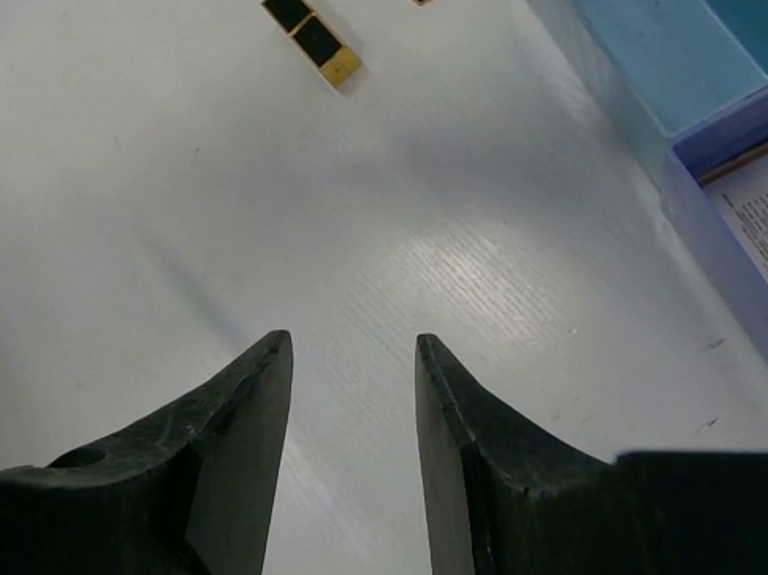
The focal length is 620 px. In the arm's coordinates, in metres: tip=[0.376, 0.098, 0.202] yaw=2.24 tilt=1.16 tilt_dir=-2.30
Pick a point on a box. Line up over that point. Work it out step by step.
Box: pixel (672, 3)
Where the gripper would land: (493, 392)
Offset right in the picture ≈ 0.103 m
Offset up in the picture ≈ 0.196 m
Picture right, in the arm's axes = (cos(yaw), sin(yaw)) = (cos(2.24), sin(2.24)) = (-0.620, 0.784)
Picture up, in the arm's axes = (-sin(yaw), cos(yaw)) = (-0.784, -0.620)
Move = offset right * picture right + offset up * picture up = 0.103 * (-0.620, 0.784) + 0.196 * (-0.784, -0.620) = (-0.218, -0.041) m
Target = tip + move = (0.376, 0.098) + (-0.218, -0.041) = (0.158, 0.057) m
Length of the move = sqrt((-0.218)^2 + (-0.041)^2) = 0.222 m
Already lined up (within 0.02 m)? 0.222 >= 0.02, so no
